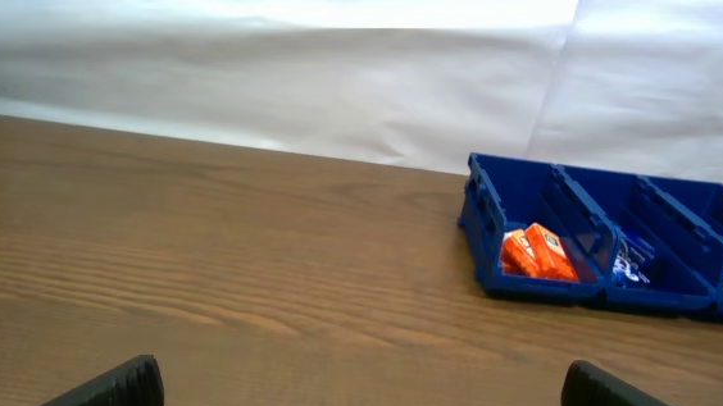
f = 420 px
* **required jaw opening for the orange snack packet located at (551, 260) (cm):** 3
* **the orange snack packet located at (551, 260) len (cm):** 6
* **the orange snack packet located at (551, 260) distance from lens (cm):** 37
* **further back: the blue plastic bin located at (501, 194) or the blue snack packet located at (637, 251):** blue plastic bin
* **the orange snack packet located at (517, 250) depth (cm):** 39
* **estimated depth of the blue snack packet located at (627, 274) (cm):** 39
